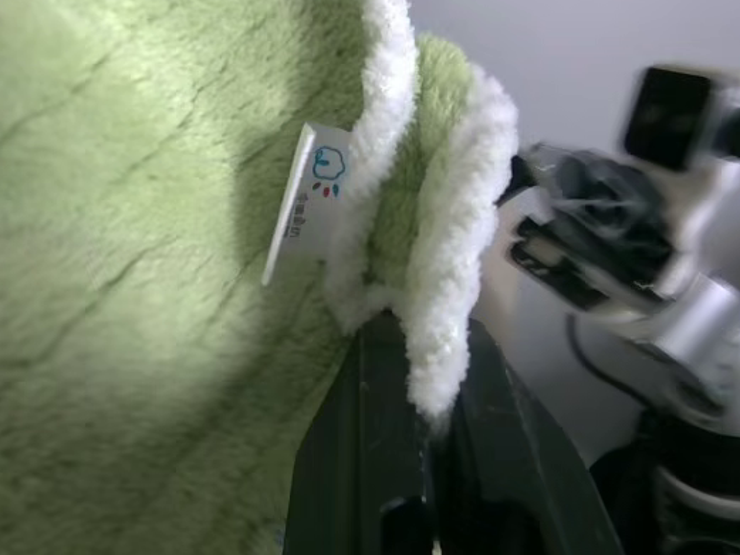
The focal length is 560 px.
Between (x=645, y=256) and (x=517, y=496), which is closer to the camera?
(x=517, y=496)

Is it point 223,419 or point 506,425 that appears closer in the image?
point 506,425

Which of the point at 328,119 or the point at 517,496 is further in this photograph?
the point at 328,119

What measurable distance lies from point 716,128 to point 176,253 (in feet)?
0.72

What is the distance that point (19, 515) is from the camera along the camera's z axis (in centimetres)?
7.1

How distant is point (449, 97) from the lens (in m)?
0.08

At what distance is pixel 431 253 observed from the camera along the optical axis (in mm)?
72

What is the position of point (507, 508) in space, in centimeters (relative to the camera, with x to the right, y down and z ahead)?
(1.5, 2.5, 6.2)

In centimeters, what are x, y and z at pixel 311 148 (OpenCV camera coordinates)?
(-1.0, -2.2, 9.3)

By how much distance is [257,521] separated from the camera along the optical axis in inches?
3.29

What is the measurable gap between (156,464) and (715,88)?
23.6 centimetres

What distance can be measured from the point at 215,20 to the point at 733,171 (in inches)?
8.65

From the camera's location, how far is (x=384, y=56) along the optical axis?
0.08 metres

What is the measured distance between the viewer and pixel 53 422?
2.94 inches

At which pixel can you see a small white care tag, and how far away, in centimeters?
[308,199], 9.4 centimeters

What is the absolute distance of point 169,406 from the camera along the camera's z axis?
0.279 ft

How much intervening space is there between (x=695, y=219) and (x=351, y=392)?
0.21 meters

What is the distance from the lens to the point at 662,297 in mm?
243
